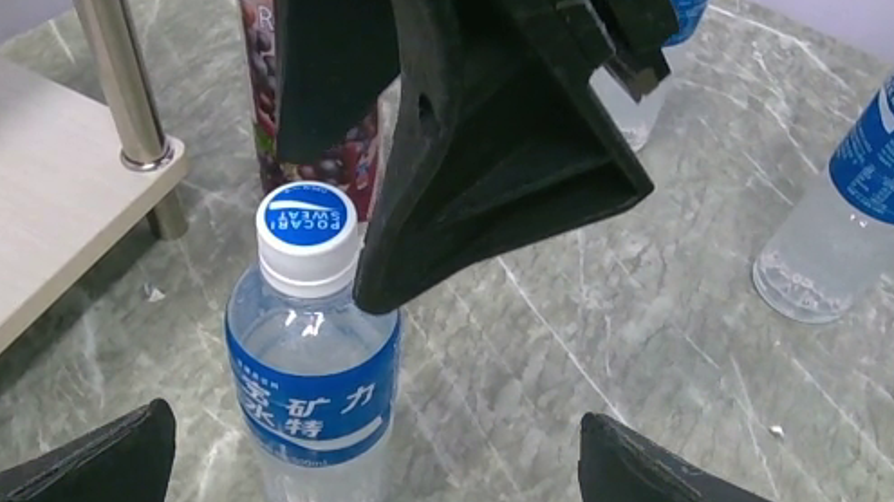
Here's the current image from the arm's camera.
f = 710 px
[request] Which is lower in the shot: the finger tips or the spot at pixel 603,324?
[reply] In the shot, the finger tips appear lower than the spot at pixel 603,324.
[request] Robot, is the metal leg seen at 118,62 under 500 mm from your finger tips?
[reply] Yes
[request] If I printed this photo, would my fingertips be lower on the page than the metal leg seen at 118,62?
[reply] Yes.
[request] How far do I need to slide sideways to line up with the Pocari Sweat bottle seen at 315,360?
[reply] Roughly 23 mm to the left.
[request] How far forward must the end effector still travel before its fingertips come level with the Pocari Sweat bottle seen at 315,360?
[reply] 58 mm from the fingertips.
